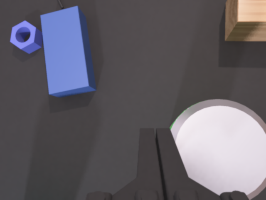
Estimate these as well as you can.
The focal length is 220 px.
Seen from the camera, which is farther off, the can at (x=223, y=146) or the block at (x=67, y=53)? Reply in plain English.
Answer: Comparing the block at (x=67, y=53) and the can at (x=223, y=146), the more distant object is the block.
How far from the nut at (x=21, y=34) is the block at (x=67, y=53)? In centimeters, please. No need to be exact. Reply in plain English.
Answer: In the real scene, the block at (x=67, y=53) and the nut at (x=21, y=34) are separated by 8 cm, point to point.
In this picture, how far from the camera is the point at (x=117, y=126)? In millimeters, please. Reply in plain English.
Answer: The point at (x=117, y=126) has a depth from the camera of 253 mm.
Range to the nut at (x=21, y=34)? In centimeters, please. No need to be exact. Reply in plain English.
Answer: Along the camera's viewing axis, the nut at (x=21, y=34) is 28 cm out.
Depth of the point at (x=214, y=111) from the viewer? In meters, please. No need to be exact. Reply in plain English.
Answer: In this image, the depth of the point at (x=214, y=111) is roughly 0.11 m.
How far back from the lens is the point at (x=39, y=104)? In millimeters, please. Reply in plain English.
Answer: The distance from the camera to the point at (x=39, y=104) is 271 mm.
